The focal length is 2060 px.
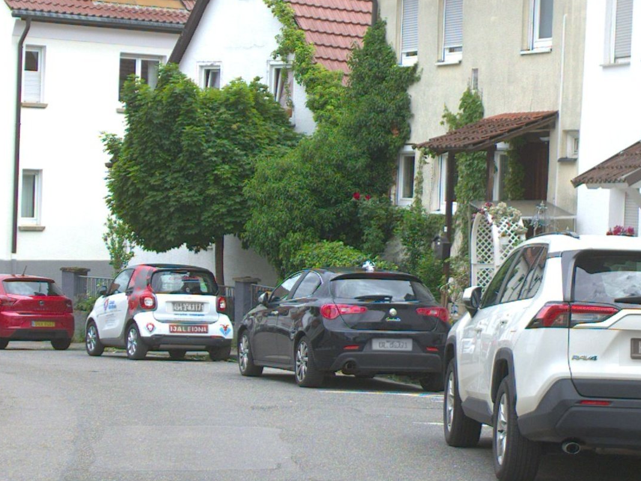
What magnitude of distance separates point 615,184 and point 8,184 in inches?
987

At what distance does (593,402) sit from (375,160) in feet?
73.8

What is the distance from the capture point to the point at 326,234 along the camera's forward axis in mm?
34741

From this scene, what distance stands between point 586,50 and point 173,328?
25.8ft

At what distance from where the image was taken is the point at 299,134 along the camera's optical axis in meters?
38.9

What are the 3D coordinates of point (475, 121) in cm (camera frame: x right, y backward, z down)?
(244, -3261, -187)

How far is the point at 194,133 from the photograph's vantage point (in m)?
37.9

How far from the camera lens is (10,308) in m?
38.1

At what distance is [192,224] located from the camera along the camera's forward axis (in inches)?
1501

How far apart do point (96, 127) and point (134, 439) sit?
33058mm

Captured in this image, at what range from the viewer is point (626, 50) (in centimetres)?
2842

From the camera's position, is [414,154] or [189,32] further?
[189,32]

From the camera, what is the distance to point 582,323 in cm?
1278

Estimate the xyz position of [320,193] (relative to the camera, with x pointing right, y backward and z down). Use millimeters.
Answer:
(-5, -34835, -799)

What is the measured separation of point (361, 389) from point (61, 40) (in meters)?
25.9

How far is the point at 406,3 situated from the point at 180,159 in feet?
17.7

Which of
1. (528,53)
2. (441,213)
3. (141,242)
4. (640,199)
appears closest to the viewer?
(640,199)

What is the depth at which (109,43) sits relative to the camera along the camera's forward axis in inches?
1917

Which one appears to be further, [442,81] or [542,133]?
[442,81]

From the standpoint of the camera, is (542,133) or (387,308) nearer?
(387,308)

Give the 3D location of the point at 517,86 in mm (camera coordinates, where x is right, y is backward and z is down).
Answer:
(2993, -31439, -2331)

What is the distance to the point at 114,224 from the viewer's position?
49.0 m

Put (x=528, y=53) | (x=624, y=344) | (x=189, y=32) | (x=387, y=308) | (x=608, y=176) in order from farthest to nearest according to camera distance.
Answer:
(x=189, y=32), (x=528, y=53), (x=608, y=176), (x=387, y=308), (x=624, y=344)
